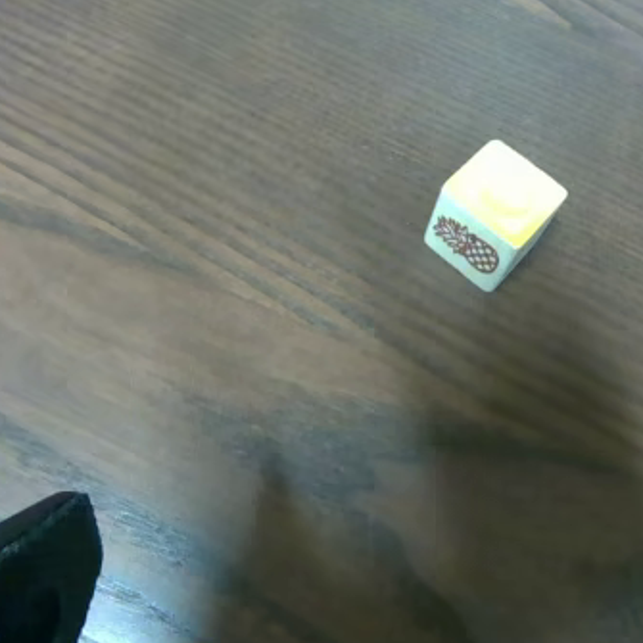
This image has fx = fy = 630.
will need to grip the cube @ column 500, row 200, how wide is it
3.0cm

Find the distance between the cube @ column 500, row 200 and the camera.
18.4cm

